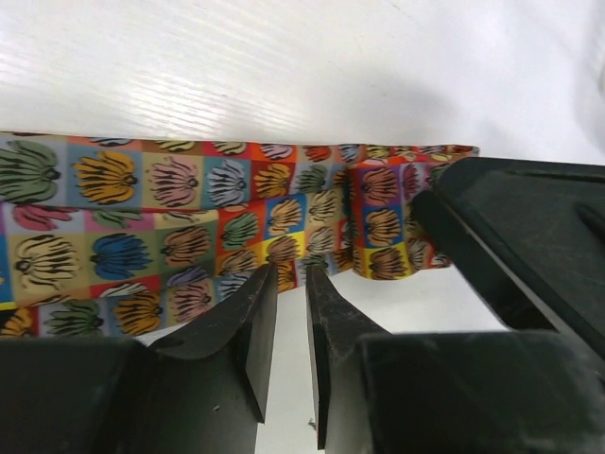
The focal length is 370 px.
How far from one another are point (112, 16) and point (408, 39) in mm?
145

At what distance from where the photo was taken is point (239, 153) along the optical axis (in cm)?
15.1

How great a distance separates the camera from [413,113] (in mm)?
211

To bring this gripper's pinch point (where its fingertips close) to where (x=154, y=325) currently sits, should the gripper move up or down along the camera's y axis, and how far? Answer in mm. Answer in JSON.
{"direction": "down", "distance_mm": 21}

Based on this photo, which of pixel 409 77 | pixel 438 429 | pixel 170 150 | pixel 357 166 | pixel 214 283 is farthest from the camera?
pixel 409 77

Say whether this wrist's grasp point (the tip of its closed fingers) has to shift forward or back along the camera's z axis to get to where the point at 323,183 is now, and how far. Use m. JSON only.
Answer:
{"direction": "forward", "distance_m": 0.030}

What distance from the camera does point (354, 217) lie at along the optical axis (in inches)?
7.43

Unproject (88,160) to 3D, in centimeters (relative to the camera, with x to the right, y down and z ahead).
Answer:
(-7.1, -2.4, 12.0)

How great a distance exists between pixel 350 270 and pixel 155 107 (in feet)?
0.43

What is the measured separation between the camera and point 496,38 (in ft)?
0.80

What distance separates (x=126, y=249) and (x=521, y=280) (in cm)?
12.5

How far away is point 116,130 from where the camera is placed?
12.4 cm

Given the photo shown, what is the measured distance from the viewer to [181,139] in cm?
13.7

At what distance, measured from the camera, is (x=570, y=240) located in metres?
0.10

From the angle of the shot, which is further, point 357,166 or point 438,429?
point 357,166

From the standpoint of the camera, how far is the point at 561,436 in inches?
1.11

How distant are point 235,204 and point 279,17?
0.08 m

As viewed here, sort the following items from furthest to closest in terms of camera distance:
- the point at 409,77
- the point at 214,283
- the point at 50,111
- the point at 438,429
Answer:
the point at 409,77
the point at 214,283
the point at 50,111
the point at 438,429

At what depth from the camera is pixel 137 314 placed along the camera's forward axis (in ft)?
0.47

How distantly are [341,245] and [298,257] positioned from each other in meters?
0.03

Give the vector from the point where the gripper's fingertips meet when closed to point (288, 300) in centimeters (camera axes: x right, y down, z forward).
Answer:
(-0.2, 1.8, 3.8)

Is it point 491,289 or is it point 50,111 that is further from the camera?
point 491,289

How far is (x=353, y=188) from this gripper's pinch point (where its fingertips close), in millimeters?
59

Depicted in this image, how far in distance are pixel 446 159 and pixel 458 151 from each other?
1.9 centimetres

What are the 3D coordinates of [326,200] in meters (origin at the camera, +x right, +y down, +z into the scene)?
(0.011, -0.016, 0.182)

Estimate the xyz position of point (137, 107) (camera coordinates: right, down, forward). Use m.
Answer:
(-0.058, -0.043, 0.126)
